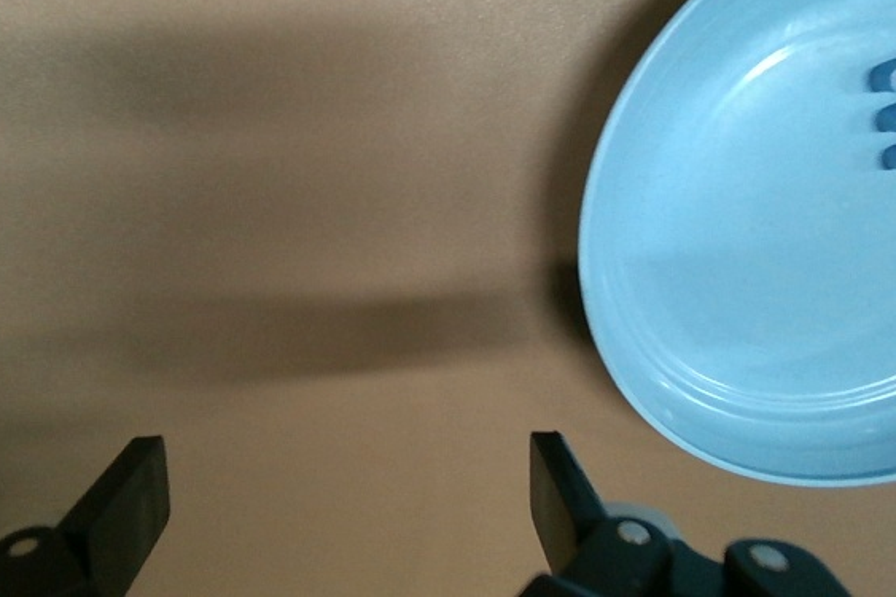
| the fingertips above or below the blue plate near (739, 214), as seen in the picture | below |
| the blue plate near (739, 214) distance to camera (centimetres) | 21 |
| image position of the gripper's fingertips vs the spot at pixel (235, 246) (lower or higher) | lower |
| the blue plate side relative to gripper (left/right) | right |
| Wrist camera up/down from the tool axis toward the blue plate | up |
